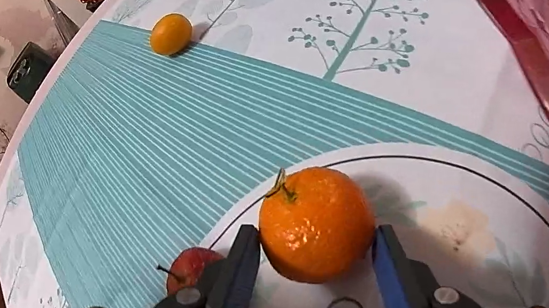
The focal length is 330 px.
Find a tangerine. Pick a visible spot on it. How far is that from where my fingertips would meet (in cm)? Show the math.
Where the fingertips would meet: pixel (318, 237), depth: about 12.9 cm
Tangerine: pixel (315, 218), depth: about 10.6 cm
Ahead = object depth - fingertip depth = 10.6 - 12.9 = -2.3 cm
Right of the fingertips: about -0.1 cm
Down from the fingertips: about -1.3 cm
Distance = sqrt(ahead^2 + right^2 + down^2) = sqrt((-2.3)^2 + (-0.1)^2 + (-1.3)^2) = 2.6 cm
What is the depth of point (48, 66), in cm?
104.5
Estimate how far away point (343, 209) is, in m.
0.108
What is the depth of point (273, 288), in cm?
13.8
